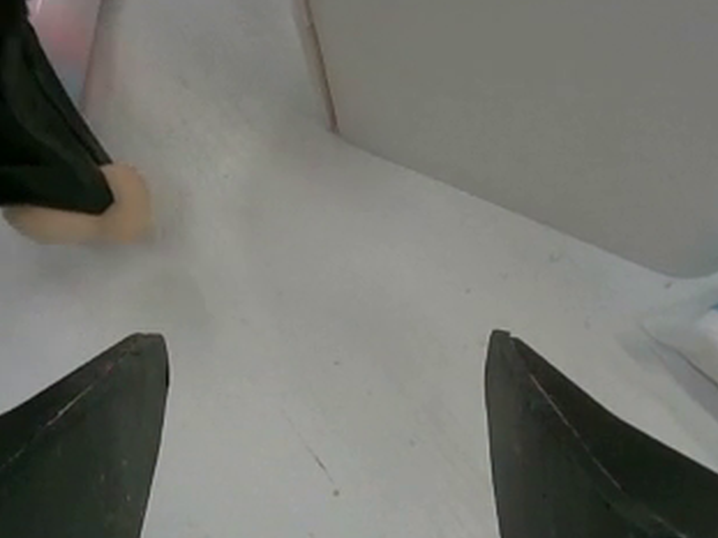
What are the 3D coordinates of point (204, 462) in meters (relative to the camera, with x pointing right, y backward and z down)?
(-0.061, -0.359, 0.077)

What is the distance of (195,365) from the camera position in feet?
1.237

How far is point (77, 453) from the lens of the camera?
0.343 feet

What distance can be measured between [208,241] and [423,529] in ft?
0.510

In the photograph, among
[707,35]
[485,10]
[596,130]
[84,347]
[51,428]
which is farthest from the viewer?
[84,347]

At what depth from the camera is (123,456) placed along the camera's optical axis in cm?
12.6

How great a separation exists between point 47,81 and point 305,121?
0.147 metres

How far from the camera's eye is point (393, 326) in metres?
0.375

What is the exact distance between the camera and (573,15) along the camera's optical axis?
0.272 m

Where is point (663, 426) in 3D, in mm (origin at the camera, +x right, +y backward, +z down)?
(117, -346, 60)

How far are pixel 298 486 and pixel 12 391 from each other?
13.1 cm

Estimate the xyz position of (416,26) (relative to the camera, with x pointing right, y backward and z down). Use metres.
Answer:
(0.020, -0.313, -0.084)

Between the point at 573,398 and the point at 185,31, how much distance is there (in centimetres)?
38.4

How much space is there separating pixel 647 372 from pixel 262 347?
156 mm

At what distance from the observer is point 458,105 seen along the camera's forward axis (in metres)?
0.342

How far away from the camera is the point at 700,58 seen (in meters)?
0.261

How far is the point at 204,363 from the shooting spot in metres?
0.377

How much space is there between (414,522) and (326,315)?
0.303ft

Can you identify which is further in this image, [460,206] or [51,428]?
[460,206]

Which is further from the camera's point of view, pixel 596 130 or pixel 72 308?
pixel 72 308

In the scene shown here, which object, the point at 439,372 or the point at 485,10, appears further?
the point at 439,372

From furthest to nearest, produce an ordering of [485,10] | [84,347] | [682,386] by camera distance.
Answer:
1. [84,347]
2. [682,386]
3. [485,10]

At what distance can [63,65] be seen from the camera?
414 millimetres
